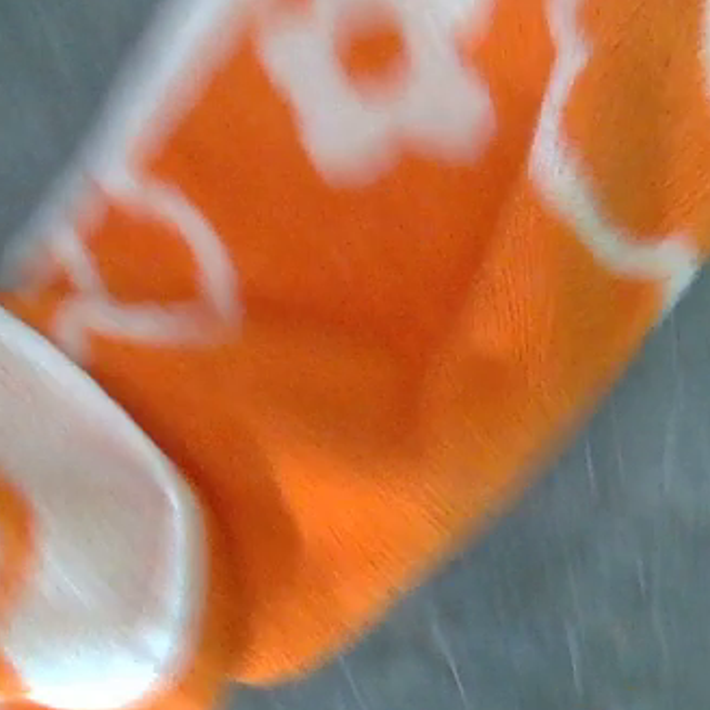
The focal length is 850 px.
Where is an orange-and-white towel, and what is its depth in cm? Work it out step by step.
Position in the image: (405, 176)
Edge pixels: (133, 70), (443, 553)
Apparent size = sqrt((443 - 133)^2 + (553 - 70)^2) = 574 px
True size: about 12.5 cm
Depth = focal length * true size / apparent size = 850 * 12.5 / 574 = 18.5 cm
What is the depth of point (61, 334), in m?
0.182
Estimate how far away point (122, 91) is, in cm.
18.7
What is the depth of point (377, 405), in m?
0.167
